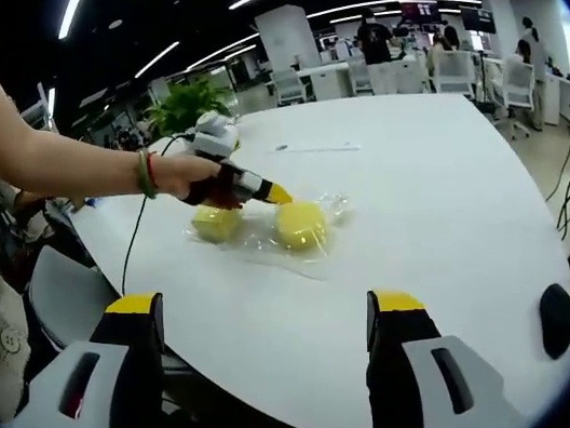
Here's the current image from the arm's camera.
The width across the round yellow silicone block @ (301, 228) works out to 0.07 metres.
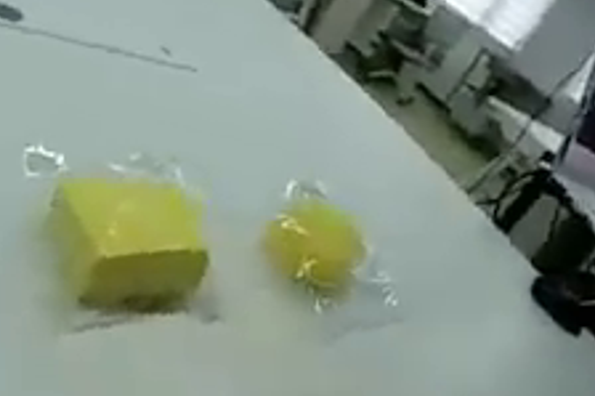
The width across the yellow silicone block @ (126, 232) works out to 0.09 metres.
